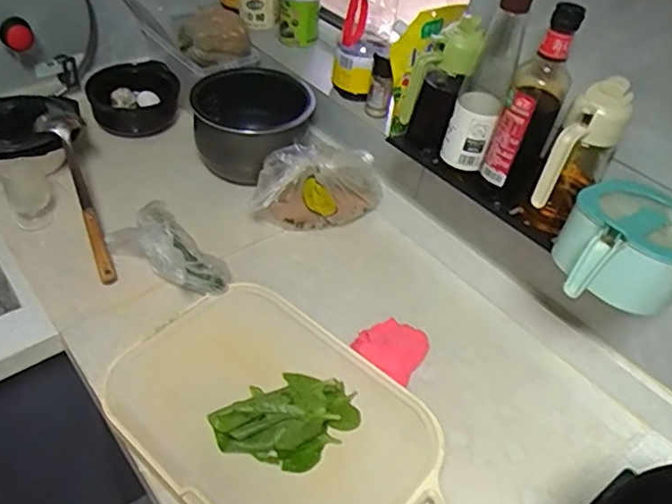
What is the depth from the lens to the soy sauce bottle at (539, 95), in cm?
73.0
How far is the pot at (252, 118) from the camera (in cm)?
115.3
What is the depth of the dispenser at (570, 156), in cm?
71.3
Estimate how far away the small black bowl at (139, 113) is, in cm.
126.2
